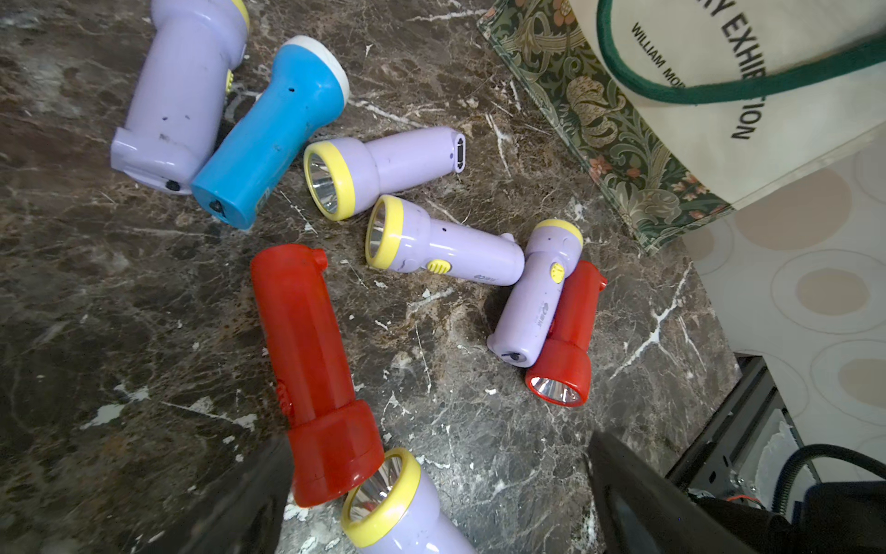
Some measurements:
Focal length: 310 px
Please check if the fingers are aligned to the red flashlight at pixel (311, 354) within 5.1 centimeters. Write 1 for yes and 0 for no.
0

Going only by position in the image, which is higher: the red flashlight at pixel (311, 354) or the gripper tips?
the red flashlight at pixel (311, 354)

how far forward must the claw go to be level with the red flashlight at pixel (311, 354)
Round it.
6 centimeters

